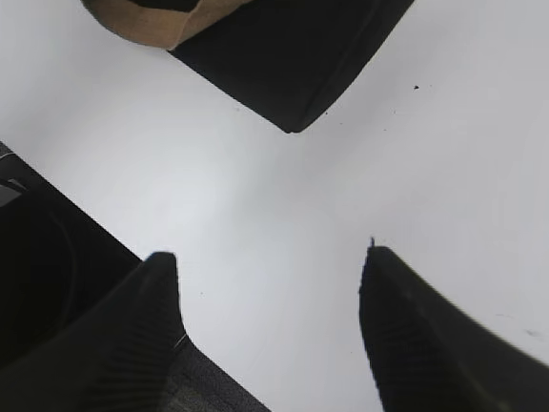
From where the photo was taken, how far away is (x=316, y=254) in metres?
0.37

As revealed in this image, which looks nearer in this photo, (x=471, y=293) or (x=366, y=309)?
(x=366, y=309)

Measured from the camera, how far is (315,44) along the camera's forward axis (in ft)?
1.05

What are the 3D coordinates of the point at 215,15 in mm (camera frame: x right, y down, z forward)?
(-32, -105, 255)

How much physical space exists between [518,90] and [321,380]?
27.4 centimetres

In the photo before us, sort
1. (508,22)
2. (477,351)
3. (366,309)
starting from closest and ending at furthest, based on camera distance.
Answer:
(477,351), (366,309), (508,22)

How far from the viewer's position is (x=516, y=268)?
0.37 m

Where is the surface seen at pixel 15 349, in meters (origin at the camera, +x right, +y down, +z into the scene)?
(-0.295, 0.163, 0.545)

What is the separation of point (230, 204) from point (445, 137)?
6.92 inches

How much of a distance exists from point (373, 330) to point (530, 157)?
31.5 cm

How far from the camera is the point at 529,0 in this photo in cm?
35.6

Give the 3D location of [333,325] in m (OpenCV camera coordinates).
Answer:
(0.046, 0.094, 0.374)

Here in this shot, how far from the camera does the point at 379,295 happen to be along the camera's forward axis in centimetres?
10.5

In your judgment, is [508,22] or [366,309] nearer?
[366,309]

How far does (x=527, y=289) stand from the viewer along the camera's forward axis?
14.64 inches

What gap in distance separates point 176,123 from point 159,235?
0.09 metres

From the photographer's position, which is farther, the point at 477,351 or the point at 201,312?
the point at 201,312

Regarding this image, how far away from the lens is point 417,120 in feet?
1.19

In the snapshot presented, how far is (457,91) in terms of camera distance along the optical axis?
1.183 ft

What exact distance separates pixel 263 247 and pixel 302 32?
162mm

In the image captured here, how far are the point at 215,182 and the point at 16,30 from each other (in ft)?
0.63

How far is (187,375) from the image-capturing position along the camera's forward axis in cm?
113.6

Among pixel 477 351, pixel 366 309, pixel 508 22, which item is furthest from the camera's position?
pixel 508 22
